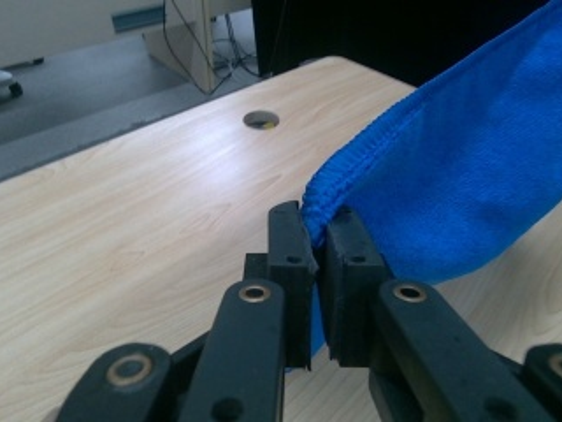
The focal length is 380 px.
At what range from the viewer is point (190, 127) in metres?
0.495

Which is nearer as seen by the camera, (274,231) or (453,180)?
(274,231)

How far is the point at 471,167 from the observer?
0.173 metres

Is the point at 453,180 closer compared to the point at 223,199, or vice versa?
the point at 453,180

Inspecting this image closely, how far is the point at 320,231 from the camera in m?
0.097

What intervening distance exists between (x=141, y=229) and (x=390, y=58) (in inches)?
44.17

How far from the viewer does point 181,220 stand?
0.374m

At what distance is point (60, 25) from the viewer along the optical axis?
1.252 m

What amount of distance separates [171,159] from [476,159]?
1.143 ft

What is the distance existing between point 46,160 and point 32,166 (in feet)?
0.159

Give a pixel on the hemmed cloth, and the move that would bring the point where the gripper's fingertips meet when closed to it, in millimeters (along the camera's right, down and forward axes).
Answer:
(480,148), offset (84, -36, 62)

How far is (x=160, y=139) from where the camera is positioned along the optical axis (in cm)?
47.2

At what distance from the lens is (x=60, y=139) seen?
1436 millimetres

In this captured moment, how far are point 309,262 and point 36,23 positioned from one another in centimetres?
151.2

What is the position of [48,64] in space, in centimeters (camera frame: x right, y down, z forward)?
(-117.3, -74.0, 187.7)

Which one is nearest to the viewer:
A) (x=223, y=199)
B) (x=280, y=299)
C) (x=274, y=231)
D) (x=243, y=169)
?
(x=280, y=299)

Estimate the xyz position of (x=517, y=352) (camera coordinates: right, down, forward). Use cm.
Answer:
(18.0, 10.8, 29.3)

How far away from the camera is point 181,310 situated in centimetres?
30.4
